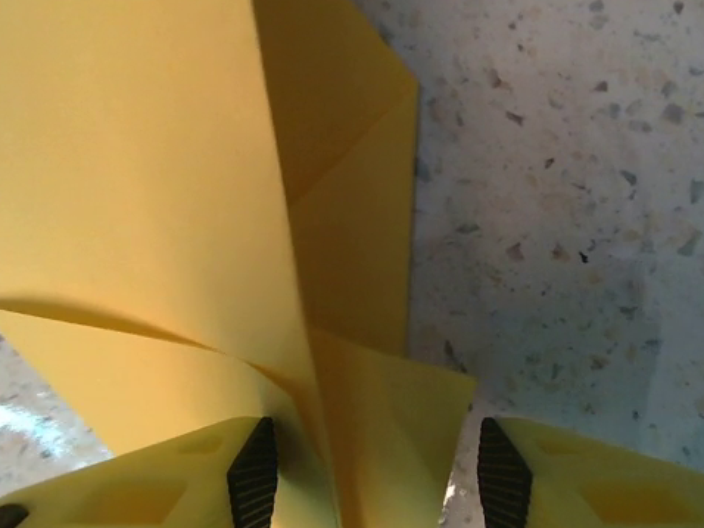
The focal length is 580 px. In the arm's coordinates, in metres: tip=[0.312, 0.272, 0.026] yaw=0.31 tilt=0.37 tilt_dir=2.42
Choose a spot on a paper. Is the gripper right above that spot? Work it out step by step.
Paper: pixel (367, 434)
Going straight down, the gripper lands at: (377, 446)
Offset right in the image ~ -0.001 m
Offset up in the image ~ 0.003 m
Image right, in the arm's axes = (cos(yaw), sin(yaw)) = (cos(0.31), sin(0.31)) = (0.952, 0.305)
Image up, in the arm's axes = (-sin(yaw), cos(yaw)) = (-0.305, 0.952)
Move = offset right * image right + offset up * image up = -0.001 * (0.952, 0.305) + 0.003 * (-0.305, 0.952) = (-0.002, 0.003) m
Goal = tip + move = (0.312, 0.272) + (-0.002, 0.003) = (0.310, 0.275) m
Length of the move = sqrt((-0.002)**2 + 0.003**2) = 0.004 m
Lined up (within 0.02 m)? 0.004 < 0.02, so yes
